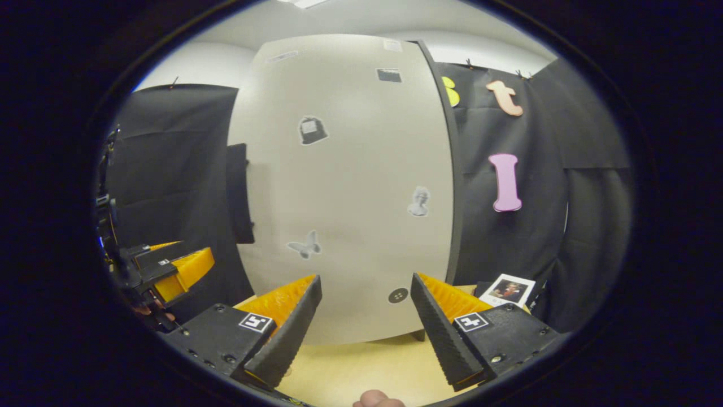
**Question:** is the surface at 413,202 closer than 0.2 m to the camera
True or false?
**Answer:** false

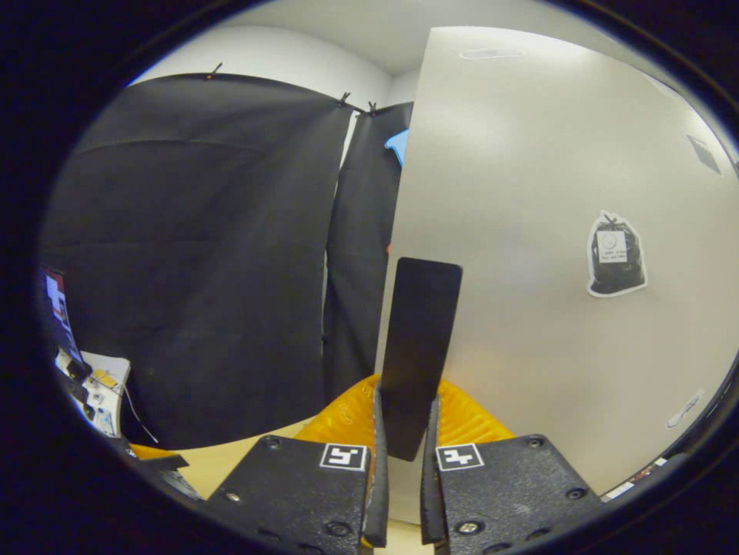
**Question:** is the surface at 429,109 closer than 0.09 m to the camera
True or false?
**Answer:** false

